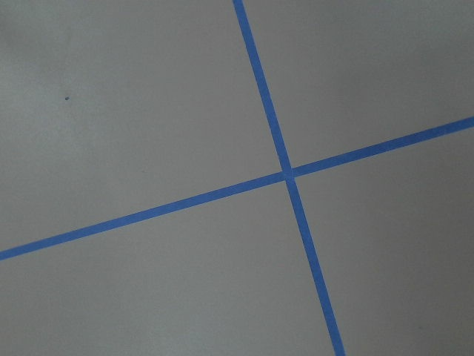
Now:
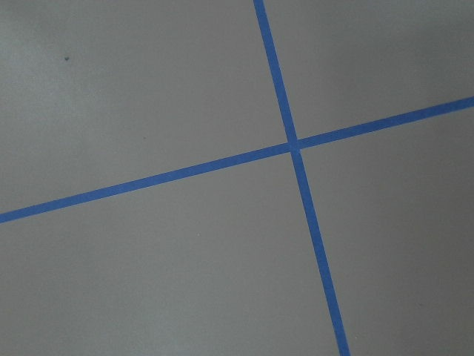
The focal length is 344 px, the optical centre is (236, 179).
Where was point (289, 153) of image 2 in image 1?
[284, 182]
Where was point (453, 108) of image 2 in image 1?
[445, 131]
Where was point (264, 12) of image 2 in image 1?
[253, 45]
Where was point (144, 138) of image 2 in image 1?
[143, 171]
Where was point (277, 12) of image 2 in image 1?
[266, 45]
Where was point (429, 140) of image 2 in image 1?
[422, 164]
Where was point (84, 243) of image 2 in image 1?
[90, 275]
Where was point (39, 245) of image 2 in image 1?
[47, 278]
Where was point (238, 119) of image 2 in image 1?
[233, 150]
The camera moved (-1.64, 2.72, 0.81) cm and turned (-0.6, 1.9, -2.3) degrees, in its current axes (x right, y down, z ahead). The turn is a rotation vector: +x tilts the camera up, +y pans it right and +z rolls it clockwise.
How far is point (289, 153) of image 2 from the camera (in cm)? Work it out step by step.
In image 1: (284, 182)
Lens distortion: small
With the camera's turn undone = (284, 182) rotated by (0.6, -1.9, 2.3) degrees = (272, 180)
Disparity in y = 180 - 153 = 27 px
Pixels from centre = 180 - 179 = 1 px
Depth = (focal length * move down - pixels from centre * move ahead) / disparity = (344 * 2.72 - 1 * 0.81) / 27 = (935.68 - 0.81) / 27 = 934.87 / 27 = 34.6 cm
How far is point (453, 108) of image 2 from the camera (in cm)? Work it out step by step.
In image 1: (445, 131)
Lens distortion: small
With the camera's turn undone = (445, 131) rotated by (0.6, -1.9, 2.3) degrees = (432, 136)
Disparity in y = 136 - 108 = 28 px
Pixels from centre = 136 - 179 = -43 px
Depth = (focal length * move down - pixels from centre * move ahead) / disparity = (344 * 2.72 - (-43) * 0.81) / 28 = (935.68 - (-34.83)) / 28 = 970.51 / 28 = 34.7 cm
